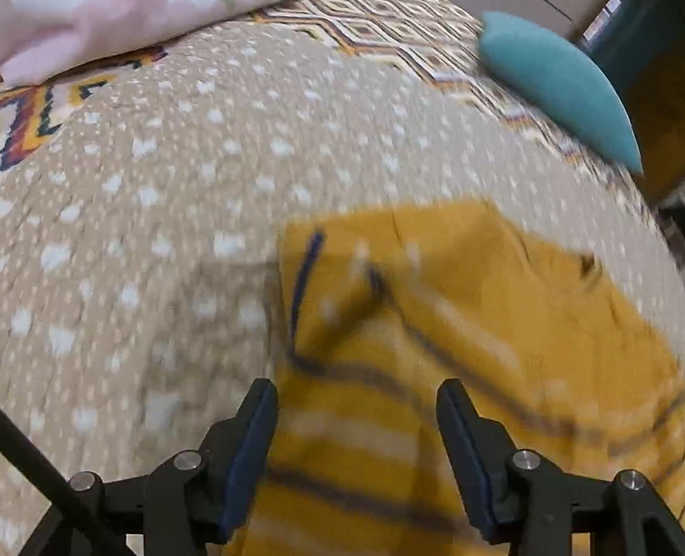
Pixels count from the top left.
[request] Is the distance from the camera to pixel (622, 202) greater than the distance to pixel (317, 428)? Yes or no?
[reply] yes
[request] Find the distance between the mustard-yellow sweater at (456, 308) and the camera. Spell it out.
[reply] seventeen centimetres
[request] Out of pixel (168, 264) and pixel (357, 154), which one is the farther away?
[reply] pixel (357, 154)
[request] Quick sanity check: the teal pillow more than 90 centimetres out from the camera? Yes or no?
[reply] no
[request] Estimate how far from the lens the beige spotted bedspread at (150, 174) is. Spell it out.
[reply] twenty centimetres
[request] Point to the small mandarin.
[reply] not visible
